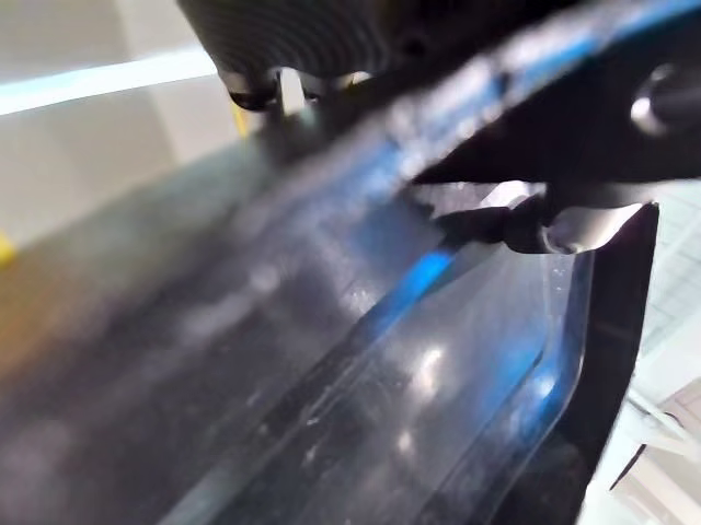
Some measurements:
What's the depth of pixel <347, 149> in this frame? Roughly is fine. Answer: 65 millimeters.
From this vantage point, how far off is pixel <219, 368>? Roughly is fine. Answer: 73 millimeters or so.
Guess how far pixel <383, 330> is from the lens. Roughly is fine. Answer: Pixel <383, 330> sits about 108 millimeters away.
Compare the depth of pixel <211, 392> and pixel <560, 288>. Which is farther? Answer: Pixel <560, 288> sits farther back.
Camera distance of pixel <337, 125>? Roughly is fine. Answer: Maybe 61 millimeters.
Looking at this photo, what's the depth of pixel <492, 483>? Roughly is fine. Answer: Depth: 173 millimeters.
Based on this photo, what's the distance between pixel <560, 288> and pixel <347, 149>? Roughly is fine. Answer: Roughly 152 millimeters in a straight line.
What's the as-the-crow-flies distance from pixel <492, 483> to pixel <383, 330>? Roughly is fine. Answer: Close to 123 millimeters.
